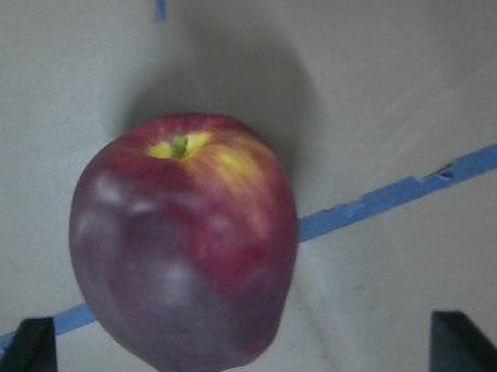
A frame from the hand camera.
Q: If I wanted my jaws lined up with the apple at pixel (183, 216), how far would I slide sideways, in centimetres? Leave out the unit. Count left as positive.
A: 1.5
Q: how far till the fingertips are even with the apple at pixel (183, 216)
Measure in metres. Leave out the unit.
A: 0.016
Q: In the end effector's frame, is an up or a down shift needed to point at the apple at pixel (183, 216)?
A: up
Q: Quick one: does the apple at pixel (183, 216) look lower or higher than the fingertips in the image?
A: higher
